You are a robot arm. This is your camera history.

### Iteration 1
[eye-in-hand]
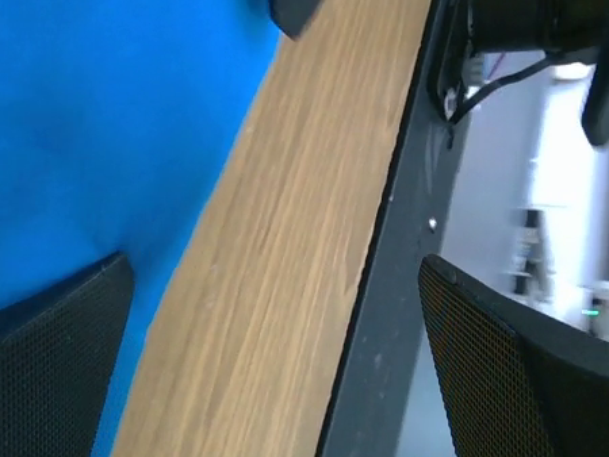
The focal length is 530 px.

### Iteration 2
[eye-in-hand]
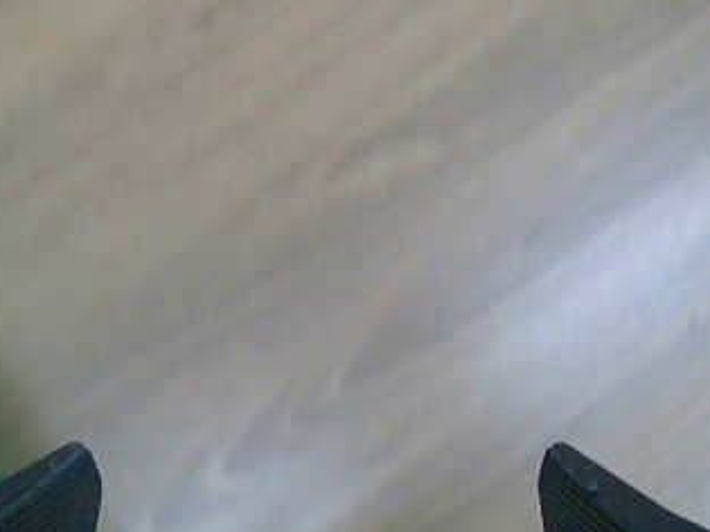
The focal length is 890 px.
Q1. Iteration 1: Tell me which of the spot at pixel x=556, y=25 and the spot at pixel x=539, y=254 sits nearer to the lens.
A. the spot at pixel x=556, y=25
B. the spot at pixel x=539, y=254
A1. A.

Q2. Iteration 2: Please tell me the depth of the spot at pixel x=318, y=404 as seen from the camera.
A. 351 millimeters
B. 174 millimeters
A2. A.

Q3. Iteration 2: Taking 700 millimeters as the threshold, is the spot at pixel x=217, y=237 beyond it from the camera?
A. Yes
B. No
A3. B.

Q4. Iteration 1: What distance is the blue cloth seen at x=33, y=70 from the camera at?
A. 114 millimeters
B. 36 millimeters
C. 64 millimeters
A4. A.

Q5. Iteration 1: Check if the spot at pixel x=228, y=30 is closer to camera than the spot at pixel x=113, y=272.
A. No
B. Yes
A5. A.

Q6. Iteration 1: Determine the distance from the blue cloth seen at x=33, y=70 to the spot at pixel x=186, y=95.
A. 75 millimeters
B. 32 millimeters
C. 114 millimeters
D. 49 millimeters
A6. D.

